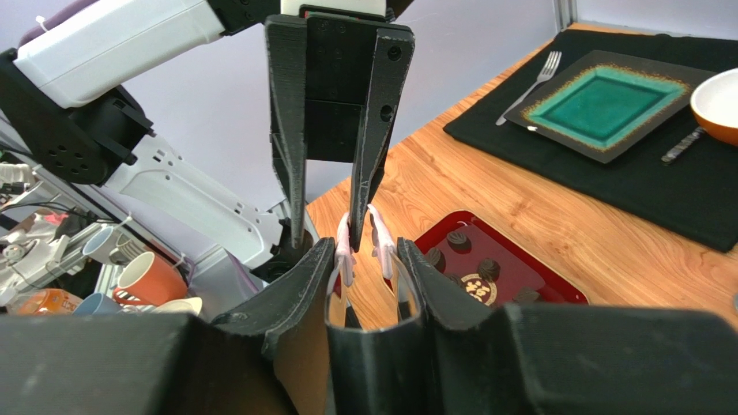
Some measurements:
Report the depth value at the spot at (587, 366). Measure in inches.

~1.2 inches

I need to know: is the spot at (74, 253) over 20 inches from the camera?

Yes

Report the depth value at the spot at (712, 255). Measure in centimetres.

~38.8 centimetres

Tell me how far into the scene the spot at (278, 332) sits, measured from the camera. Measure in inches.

~2.3 inches

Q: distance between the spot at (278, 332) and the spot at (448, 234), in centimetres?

~51.3 centimetres

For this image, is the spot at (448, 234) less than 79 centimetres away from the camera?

Yes

